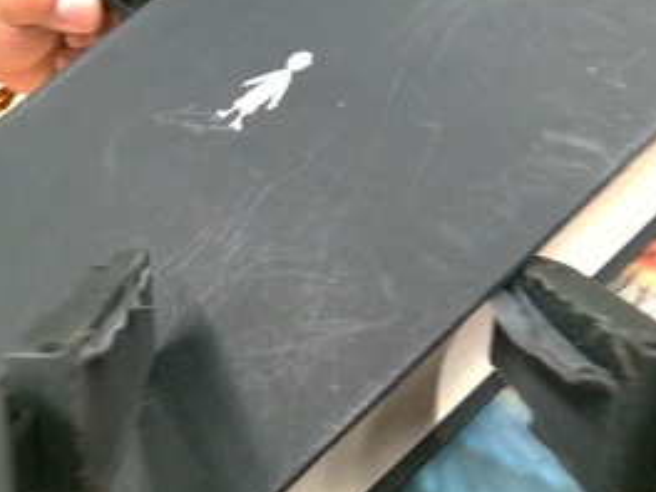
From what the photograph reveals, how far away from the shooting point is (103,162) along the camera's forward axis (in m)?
0.139

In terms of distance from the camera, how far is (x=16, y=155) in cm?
15.6

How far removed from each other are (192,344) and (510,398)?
3.41 inches

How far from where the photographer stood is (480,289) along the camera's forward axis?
98 mm

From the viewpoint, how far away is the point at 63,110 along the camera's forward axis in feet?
0.520

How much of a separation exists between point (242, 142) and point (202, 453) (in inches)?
2.91

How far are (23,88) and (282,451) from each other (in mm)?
256

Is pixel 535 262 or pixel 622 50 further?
pixel 622 50

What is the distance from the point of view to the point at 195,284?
4.09 inches

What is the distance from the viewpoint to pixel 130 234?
11.9 cm

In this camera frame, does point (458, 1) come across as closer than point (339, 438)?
No

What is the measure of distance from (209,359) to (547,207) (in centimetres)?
7.3

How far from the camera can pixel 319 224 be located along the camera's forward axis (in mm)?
120

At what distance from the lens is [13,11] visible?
0.683ft

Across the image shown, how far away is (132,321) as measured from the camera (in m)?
0.075

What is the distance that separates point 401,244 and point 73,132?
0.339ft

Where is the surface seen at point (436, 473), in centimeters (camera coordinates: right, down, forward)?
(2.5, 5.4, 13.1)

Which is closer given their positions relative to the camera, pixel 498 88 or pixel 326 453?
pixel 326 453

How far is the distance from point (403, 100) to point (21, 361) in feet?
0.332

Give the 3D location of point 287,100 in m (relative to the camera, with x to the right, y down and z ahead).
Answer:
(-0.011, -0.037, 0.138)

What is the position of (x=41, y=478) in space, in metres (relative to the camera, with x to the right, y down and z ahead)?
(-0.035, 0.028, 0.062)

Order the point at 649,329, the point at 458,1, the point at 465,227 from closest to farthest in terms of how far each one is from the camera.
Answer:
the point at 649,329, the point at 465,227, the point at 458,1

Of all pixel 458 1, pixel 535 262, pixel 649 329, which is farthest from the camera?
pixel 458 1
